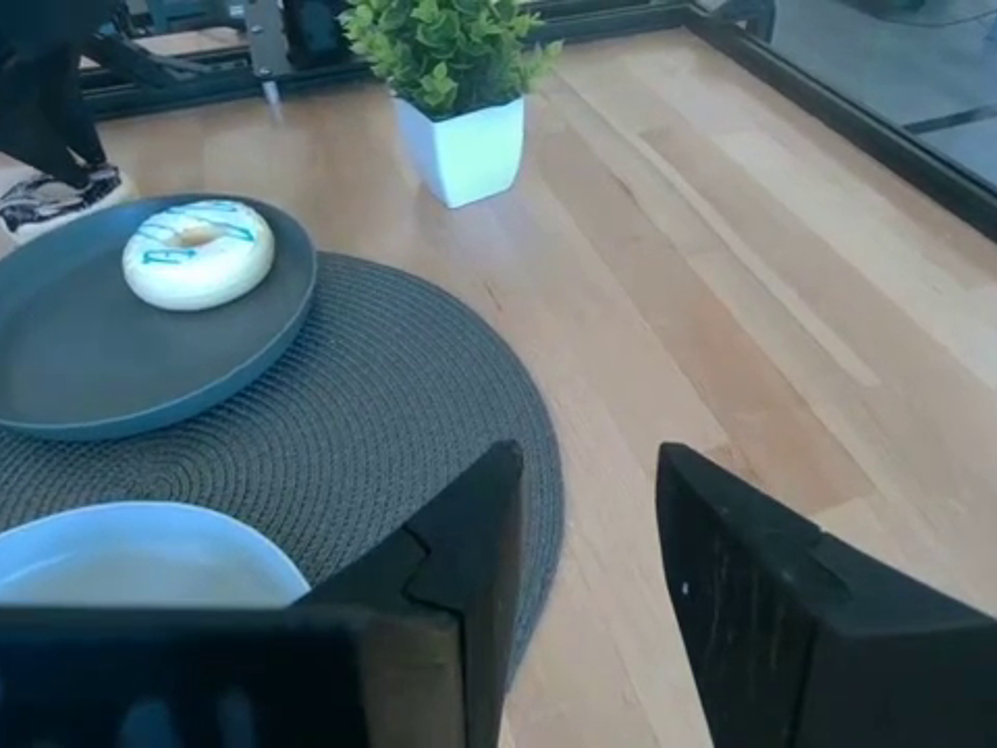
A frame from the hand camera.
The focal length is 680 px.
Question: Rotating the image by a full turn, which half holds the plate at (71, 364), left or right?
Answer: left

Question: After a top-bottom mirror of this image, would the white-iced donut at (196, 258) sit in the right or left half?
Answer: left

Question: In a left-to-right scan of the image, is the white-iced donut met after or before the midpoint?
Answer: before

